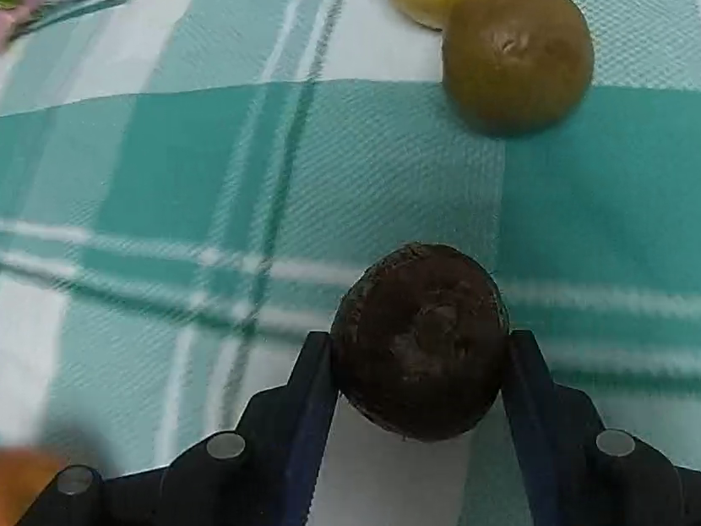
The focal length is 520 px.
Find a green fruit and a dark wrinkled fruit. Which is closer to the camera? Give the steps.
Green fruit: at (514, 41), depth ≈ 13.2 cm
Dark wrinkled fruit: at (420, 331), depth ≈ 11.1 cm
Compare the depths: 11.1 < 13.2
Answer: dark wrinkled fruit
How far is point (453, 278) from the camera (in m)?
0.114
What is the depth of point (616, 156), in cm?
15.2
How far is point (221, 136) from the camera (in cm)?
19.3
